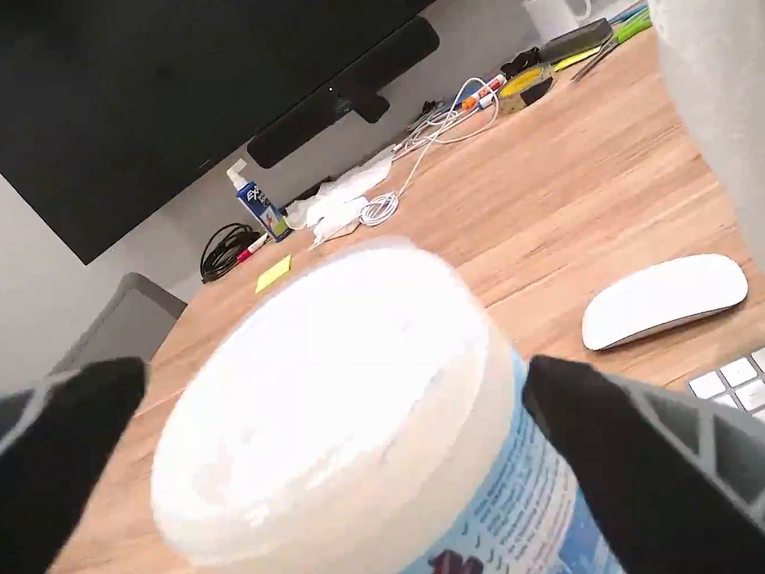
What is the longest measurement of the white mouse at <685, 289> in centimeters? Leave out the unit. 11.0
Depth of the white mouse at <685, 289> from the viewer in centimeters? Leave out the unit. 35.1
